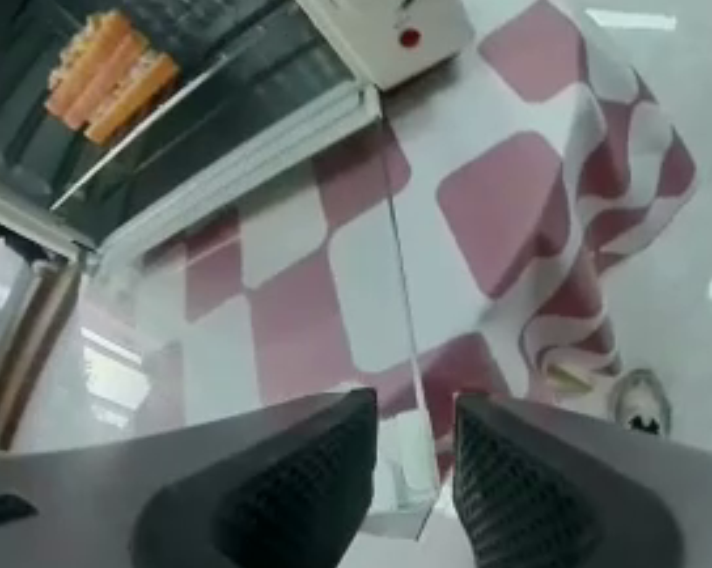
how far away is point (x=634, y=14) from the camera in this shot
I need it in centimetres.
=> 90.7 cm.
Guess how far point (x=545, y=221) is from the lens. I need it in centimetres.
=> 17.6 cm.
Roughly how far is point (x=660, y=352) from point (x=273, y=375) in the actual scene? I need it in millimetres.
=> 820 mm.
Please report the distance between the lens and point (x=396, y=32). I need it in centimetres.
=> 19.5 cm.
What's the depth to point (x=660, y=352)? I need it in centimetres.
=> 69.0 cm.
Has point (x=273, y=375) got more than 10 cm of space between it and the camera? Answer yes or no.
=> Yes.
